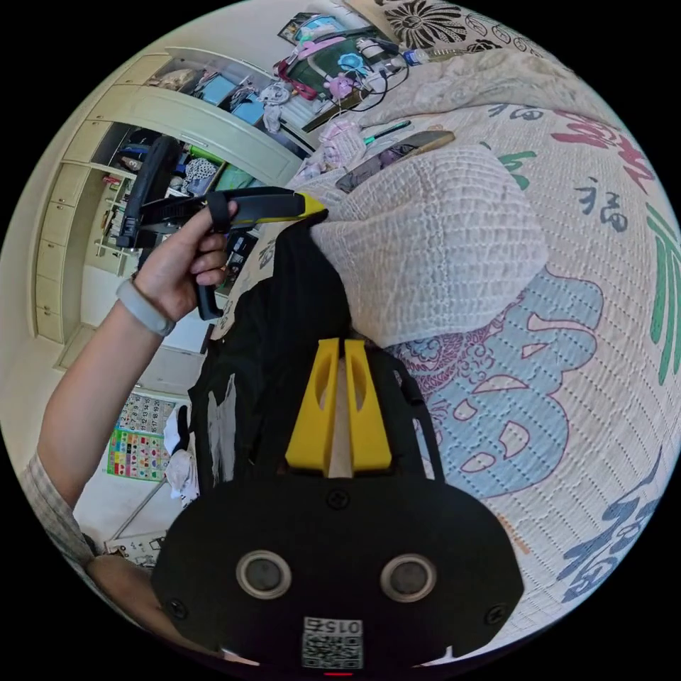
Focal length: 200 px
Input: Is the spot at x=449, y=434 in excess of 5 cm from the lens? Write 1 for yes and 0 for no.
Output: 1
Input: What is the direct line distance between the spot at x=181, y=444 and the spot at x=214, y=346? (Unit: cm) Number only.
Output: 57.9
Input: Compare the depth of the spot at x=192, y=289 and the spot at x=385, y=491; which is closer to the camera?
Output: spot at x=385, y=491
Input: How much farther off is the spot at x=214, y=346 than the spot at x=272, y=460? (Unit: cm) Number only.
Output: 47.6
